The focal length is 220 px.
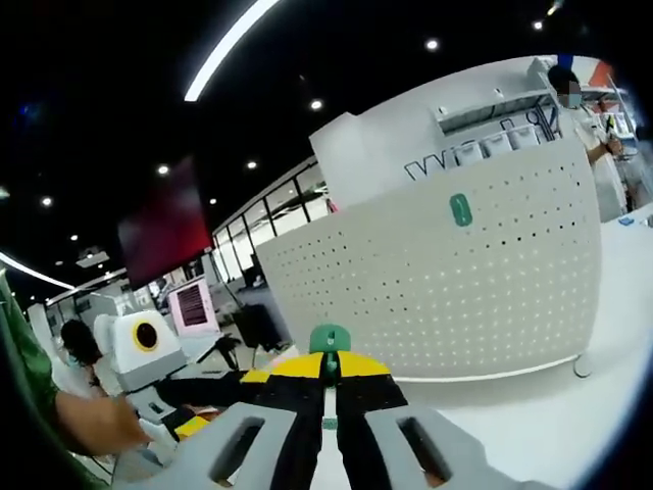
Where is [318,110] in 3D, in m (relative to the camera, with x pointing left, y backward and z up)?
(0.161, -2.630, 2.050)

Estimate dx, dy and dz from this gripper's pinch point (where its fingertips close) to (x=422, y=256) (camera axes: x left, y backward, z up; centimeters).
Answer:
(-12.8, -17.5, 4.9)

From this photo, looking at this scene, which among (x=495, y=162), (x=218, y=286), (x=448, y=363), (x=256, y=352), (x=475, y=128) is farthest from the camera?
(x=218, y=286)

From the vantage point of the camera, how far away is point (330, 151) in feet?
9.048

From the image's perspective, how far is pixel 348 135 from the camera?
2.575 metres

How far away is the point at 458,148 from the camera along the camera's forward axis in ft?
5.245

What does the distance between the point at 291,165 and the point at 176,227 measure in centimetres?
381.8

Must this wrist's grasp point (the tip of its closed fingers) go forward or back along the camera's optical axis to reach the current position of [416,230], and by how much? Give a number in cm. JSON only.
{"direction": "forward", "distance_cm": 17.1}

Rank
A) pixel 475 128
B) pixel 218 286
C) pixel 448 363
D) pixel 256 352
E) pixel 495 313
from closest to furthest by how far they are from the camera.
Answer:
pixel 495 313 → pixel 448 363 → pixel 475 128 → pixel 256 352 → pixel 218 286

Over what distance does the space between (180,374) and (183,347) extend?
747 millimetres

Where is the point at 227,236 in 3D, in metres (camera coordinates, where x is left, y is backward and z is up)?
(2.947, -5.675, 0.465)

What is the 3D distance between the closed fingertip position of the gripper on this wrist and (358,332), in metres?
0.312

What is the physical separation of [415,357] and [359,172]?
8.615 ft

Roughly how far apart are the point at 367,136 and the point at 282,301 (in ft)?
8.879

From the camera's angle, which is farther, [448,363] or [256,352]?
[256,352]

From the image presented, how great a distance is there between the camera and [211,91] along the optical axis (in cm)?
163.5

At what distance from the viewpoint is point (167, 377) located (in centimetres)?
13.3

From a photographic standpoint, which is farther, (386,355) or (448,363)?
(386,355)

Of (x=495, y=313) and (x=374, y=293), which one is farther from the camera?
(x=374, y=293)

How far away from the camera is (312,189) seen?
153.08 inches

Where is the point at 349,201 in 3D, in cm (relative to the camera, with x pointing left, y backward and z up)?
(-26.0, -282.5, 68.2)

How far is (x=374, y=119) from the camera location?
7.997ft

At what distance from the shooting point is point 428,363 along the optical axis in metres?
0.342

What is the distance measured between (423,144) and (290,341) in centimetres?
293.4

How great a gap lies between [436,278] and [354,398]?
0.282 metres

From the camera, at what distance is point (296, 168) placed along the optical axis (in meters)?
3.979

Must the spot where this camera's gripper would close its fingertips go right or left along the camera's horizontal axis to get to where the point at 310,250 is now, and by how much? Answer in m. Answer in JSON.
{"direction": "left", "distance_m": 0.050}
